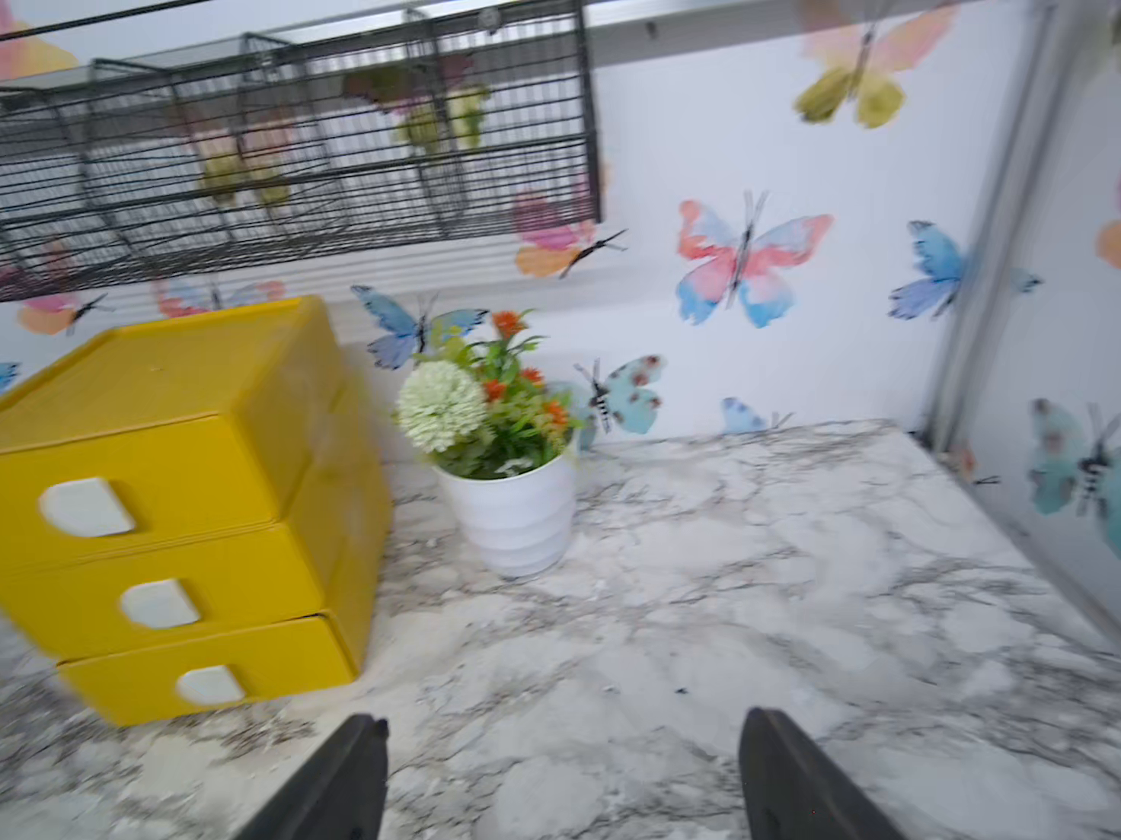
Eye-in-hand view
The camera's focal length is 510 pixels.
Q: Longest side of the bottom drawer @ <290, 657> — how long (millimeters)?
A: roughly 182mm
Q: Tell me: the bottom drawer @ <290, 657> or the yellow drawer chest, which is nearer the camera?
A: the yellow drawer chest
